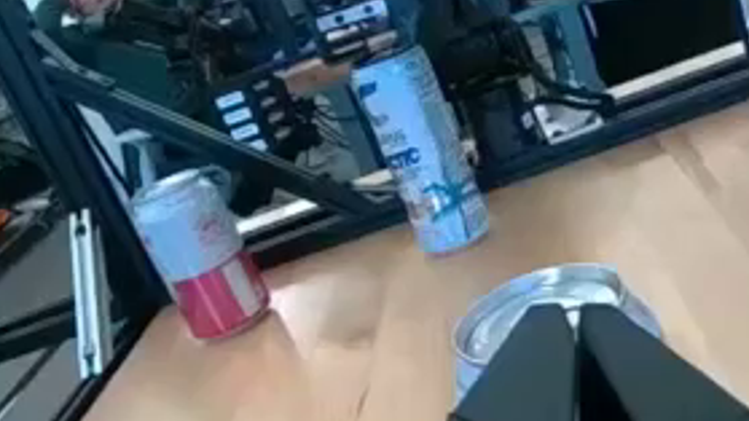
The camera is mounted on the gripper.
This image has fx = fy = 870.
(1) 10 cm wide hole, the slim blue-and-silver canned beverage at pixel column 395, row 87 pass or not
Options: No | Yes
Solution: Yes
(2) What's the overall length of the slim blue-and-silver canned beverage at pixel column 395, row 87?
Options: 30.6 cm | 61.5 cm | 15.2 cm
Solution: 15.2 cm
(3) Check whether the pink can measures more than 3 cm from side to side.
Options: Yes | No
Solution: Yes
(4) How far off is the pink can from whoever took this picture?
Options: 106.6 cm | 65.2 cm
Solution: 65.2 cm
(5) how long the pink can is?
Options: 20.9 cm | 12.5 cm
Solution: 12.5 cm
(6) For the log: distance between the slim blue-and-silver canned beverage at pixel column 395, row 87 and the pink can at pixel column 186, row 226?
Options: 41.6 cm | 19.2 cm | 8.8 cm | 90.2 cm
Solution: 19.2 cm
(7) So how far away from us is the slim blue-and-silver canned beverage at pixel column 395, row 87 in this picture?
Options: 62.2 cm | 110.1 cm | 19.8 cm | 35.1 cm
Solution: 62.2 cm
